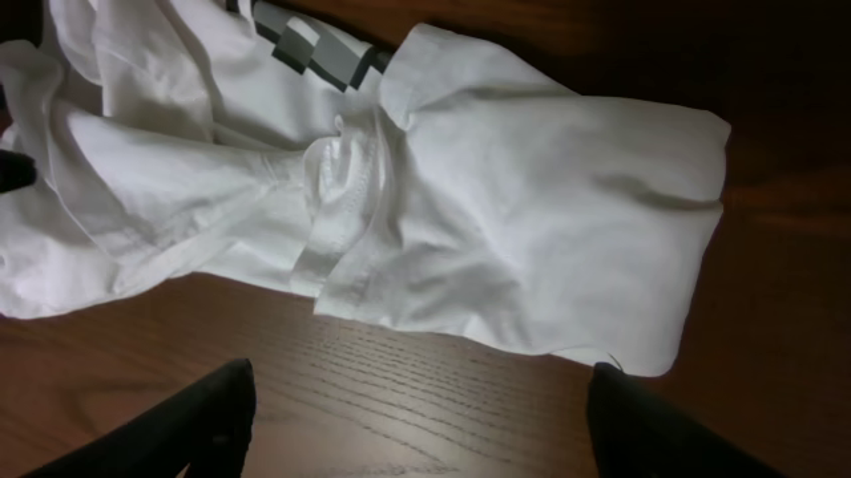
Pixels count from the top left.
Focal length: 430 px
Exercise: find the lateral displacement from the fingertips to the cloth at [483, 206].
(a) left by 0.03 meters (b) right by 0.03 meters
(b)
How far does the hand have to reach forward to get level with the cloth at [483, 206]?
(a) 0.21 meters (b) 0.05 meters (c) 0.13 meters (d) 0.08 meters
(c)
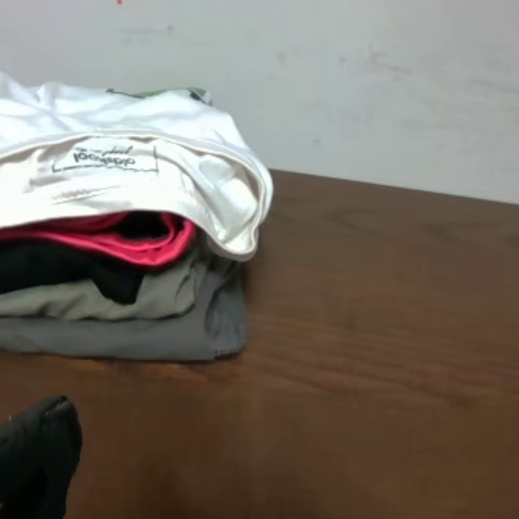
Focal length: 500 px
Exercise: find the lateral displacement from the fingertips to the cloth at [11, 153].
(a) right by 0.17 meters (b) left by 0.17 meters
(b)
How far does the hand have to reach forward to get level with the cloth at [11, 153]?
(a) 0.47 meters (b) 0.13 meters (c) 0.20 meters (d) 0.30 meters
(c)
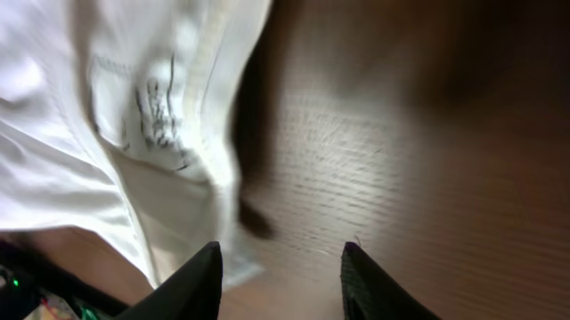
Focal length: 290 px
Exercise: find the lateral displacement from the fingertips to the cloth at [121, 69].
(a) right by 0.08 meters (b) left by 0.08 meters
(b)
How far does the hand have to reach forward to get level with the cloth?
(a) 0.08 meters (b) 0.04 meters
(a)
